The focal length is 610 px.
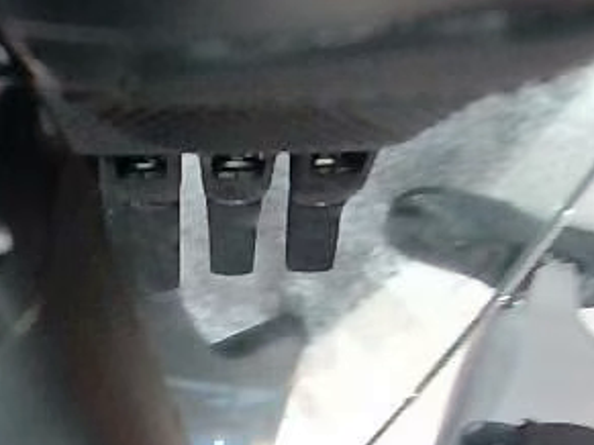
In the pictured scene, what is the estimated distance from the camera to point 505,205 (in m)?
0.586

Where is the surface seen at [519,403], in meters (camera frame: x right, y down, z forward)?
(0.104, 0.087, 0.309)

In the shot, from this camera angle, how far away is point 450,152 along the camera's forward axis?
0.584m

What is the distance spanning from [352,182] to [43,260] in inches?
4.43

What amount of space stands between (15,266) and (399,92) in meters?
0.035

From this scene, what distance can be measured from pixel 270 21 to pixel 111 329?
2.9 centimetres

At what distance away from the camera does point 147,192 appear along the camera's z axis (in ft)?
0.466

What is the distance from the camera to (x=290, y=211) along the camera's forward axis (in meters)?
0.172

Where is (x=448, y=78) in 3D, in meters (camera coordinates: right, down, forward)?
(0.012, -0.012, 0.057)

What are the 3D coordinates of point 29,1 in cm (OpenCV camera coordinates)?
(-1.9, -1.6, 4.4)

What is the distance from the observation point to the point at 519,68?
0.191 ft

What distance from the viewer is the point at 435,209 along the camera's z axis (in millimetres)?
601

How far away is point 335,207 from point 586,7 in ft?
0.385

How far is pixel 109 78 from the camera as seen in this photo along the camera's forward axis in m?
0.052

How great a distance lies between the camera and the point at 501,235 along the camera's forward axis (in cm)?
59.3

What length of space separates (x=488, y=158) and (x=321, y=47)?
0.549 meters

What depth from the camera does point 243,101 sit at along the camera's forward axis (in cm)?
5.7
